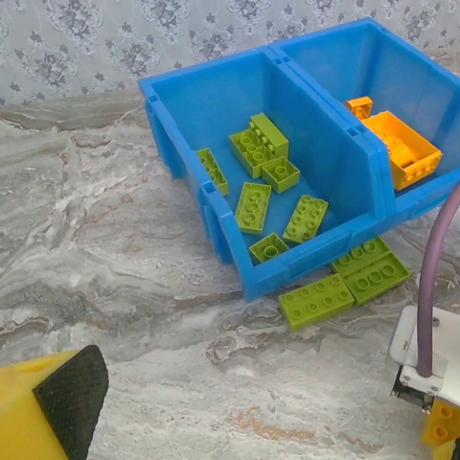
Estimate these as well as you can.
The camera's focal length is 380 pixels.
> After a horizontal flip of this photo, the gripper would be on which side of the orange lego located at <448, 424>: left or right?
right
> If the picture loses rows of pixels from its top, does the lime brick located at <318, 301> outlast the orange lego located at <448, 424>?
no
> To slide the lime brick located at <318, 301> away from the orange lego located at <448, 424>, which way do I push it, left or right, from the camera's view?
left
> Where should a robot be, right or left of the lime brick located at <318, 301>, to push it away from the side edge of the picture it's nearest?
right
